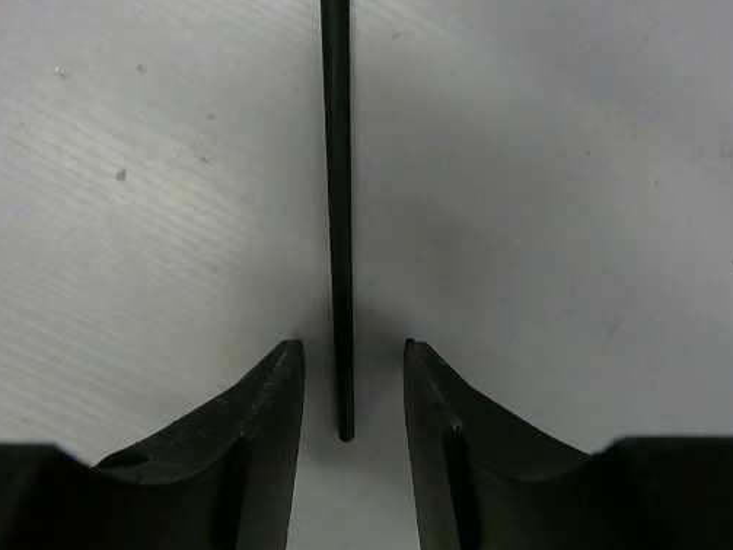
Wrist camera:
Estimate depth: the point at (483,339).
a) 22.6 centimetres b) 15.1 centimetres
Answer:
b
How far away does the thin black stick at (337,143) sit from the point where this was shot?
a) 26.7 centimetres b) 111.2 centimetres c) 13.0 centimetres d) 54.4 centimetres
Answer:
c
does the point at (472,234) sit further than 20 centimetres away from the lens
a) No b) Yes
Answer:
a
Ranking the point at (679,330) and the point at (92,172) by distance from the camera, which comes out farther?
a) the point at (679,330) b) the point at (92,172)
Answer:
a
how far away is the point at (590,333) from the camera in this shot
a) 9.3 centimetres b) 15.2 centimetres
Answer:
b
